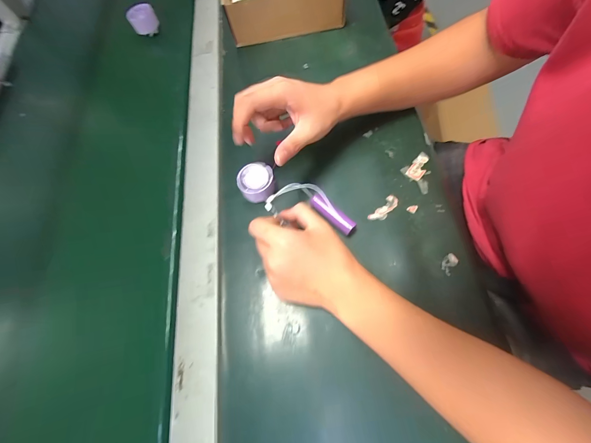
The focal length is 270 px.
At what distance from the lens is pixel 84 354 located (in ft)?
2.40

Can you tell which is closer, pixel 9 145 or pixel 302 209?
pixel 302 209

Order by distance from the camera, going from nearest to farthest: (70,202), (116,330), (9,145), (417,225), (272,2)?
1. (417,225)
2. (272,2)
3. (9,145)
4. (70,202)
5. (116,330)

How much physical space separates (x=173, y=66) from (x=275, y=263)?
0.68 m

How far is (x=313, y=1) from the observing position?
43.5 cm

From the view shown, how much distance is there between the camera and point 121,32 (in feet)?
2.30

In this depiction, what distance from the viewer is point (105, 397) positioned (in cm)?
70.6

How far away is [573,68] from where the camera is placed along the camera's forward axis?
245 mm

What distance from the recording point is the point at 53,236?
0.71 meters

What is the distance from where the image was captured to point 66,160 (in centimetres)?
66.7

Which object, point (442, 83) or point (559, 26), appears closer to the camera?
point (559, 26)

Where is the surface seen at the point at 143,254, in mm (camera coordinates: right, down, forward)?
(-481, 104, 841)

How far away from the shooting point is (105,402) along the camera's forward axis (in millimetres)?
700

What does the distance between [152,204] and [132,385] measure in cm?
51.6

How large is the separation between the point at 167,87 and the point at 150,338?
73.7cm

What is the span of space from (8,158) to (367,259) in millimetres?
805

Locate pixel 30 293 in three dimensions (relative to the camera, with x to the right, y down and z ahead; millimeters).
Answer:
(-686, 185, 689)

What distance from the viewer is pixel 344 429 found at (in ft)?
2.14

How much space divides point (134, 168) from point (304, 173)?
612 millimetres

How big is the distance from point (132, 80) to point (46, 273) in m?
0.56

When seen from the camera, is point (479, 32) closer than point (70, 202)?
Yes

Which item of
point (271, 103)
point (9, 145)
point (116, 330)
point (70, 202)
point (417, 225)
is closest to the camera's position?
point (271, 103)

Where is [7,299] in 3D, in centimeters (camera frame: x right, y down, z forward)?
(-71.4, 19.4, 66.2)
